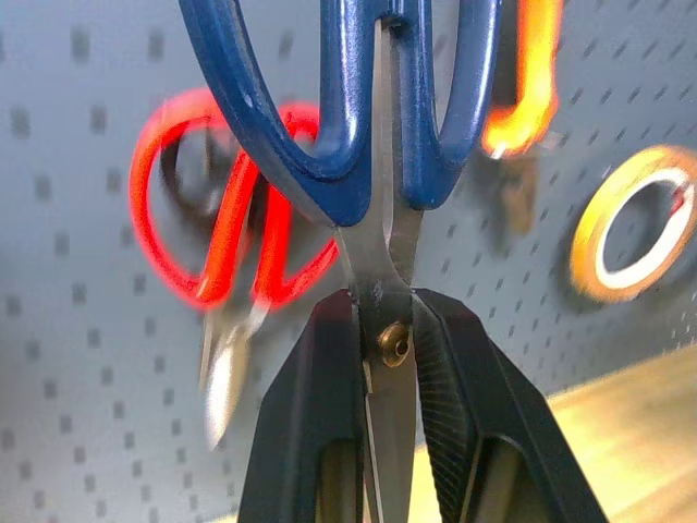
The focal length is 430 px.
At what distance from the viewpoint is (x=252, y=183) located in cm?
16.4

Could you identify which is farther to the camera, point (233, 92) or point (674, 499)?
point (674, 499)

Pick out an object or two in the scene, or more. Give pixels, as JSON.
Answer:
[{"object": "red scissors", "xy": [221, 220]}]

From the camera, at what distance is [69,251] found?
180 mm

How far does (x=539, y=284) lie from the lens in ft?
1.01

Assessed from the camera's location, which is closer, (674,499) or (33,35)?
(33,35)

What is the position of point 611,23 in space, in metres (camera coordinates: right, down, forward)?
(0.146, -0.133, 0.234)

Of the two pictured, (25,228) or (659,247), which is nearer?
(25,228)

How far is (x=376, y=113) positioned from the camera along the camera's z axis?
3.64 inches

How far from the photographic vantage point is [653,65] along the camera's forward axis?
10.22 inches

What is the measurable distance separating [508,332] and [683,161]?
6.20 inches

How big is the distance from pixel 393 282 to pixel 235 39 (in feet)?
0.19

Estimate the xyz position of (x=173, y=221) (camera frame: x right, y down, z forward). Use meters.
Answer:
(-0.074, -0.018, 0.183)

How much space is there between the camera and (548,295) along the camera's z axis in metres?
0.32

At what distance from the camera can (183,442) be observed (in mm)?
249

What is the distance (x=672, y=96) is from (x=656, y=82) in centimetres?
2.2

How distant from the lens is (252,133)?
0.225ft

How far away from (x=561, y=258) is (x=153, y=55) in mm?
278
